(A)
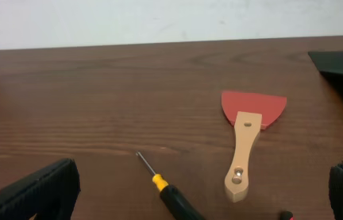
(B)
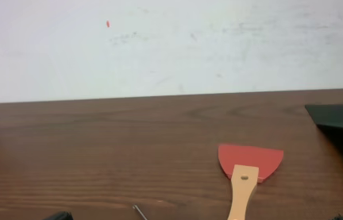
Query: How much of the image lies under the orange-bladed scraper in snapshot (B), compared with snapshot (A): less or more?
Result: less
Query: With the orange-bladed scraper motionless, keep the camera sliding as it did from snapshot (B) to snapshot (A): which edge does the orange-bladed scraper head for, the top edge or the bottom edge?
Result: the top edge
